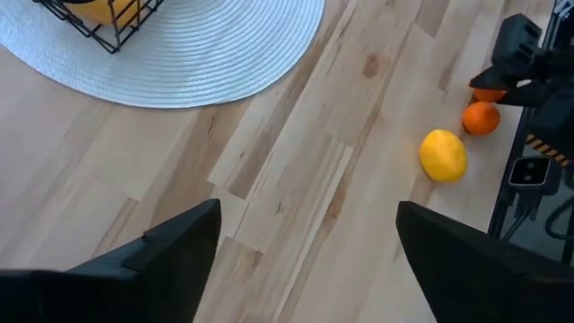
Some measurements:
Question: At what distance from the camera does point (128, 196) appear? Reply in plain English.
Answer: Point (128, 196) has a depth from the camera of 272 mm.

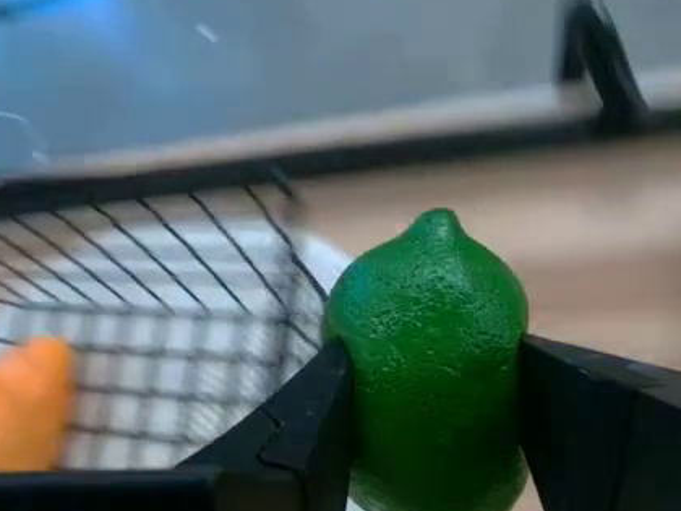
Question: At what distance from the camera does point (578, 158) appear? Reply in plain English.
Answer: Point (578, 158) has a depth from the camera of 310 mm.

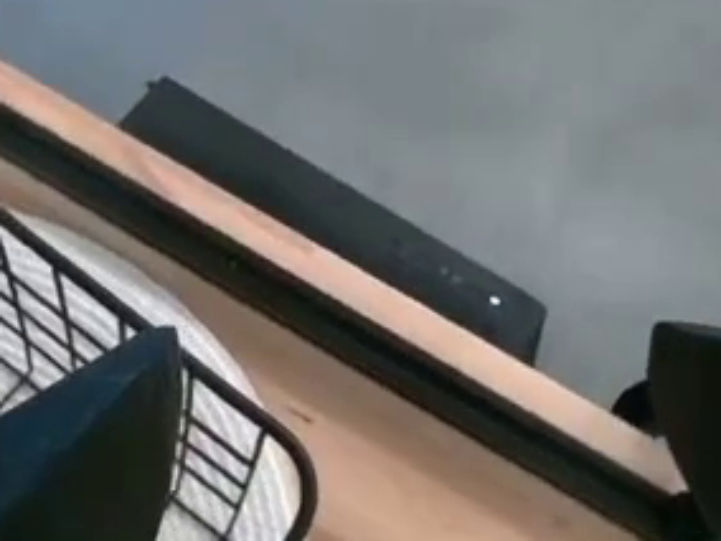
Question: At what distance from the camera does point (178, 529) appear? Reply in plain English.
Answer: Point (178, 529) has a depth from the camera of 360 mm.

